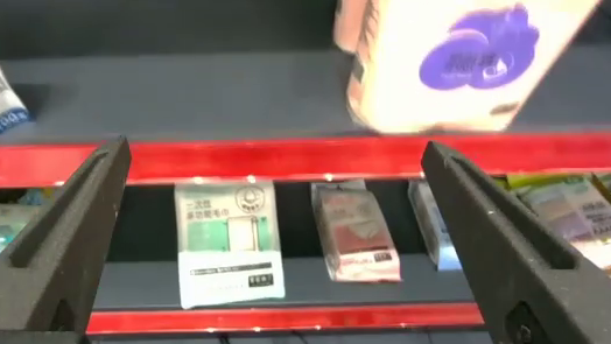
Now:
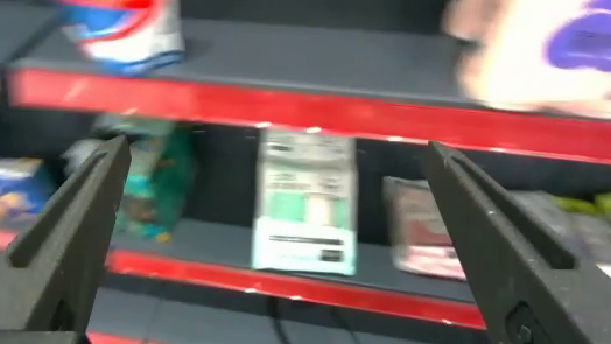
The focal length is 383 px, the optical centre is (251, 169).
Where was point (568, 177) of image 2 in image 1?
hidden
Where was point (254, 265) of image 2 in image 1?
[183, 304]
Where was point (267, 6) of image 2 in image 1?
[140, 31]
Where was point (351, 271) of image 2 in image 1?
[283, 292]
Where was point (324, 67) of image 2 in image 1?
[203, 103]
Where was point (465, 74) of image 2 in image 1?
[355, 99]
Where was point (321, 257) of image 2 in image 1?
[249, 284]
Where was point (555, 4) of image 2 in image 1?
[423, 28]
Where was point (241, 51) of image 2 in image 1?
[107, 95]
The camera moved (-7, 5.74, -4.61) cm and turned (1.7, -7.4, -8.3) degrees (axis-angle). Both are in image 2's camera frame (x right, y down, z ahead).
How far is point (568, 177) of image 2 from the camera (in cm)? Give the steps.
Match in image 1: hidden, so can't triangulate
Depth by eye ≈ 74.9 cm
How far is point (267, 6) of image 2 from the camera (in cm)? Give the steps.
Match in image 1: (140, 31)
Lens distortion: small
With the camera's turn undone = (140, 31) rotated by (-1.7, 7.4, 8.3) degrees = (212, 36)
Disparity in x = 212 - 267 = -55 px
Pixels from centre = 212 - 251 = -39 px
Depth = (focal length · move right - pixels from centre · move ahead) / disparity = (383 · (-7) - (-39) · (-4.61)) / (-55) = (-2681 - 179.79) / (-55) = -2860.79 / (-55) = 52.0 cm
